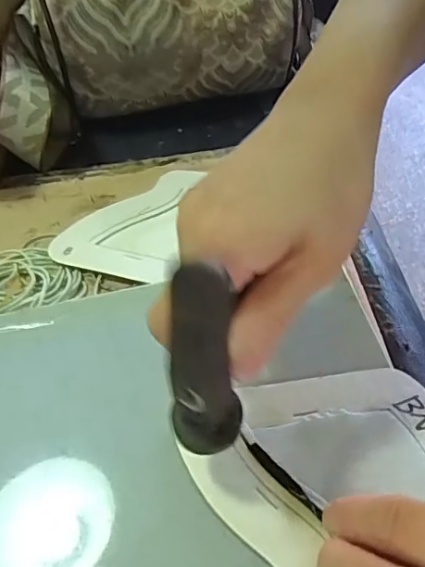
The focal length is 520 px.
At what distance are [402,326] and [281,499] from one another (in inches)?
5.60

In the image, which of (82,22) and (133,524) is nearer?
(133,524)

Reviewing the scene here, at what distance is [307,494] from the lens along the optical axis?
8.83 inches

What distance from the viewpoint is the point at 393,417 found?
241mm

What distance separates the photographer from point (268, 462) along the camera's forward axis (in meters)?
0.235

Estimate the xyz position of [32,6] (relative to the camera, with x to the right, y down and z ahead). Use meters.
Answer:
(-0.147, -0.228, 0.427)

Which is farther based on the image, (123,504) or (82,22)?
(82,22)

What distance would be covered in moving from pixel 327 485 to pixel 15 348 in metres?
0.180

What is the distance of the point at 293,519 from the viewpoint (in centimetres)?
21.7

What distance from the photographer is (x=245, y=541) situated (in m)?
0.216

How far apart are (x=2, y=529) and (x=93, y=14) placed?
375mm

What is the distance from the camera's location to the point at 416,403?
9.60 inches

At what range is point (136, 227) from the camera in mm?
375

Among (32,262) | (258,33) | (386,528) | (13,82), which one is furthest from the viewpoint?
(258,33)

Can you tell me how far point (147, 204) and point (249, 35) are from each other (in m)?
0.197

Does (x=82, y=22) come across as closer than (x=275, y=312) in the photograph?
No

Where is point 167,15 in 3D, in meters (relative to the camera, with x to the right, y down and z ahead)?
(-0.038, -0.228, 0.434)

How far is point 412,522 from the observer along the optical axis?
0.167 metres

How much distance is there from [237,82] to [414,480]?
0.392 m

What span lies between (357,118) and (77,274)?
21.9 centimetres

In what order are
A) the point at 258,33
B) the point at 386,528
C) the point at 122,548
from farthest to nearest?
the point at 258,33 > the point at 122,548 > the point at 386,528

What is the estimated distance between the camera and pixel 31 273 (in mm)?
356

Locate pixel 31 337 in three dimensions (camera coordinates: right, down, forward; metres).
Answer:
(-0.100, 0.030, 0.298)
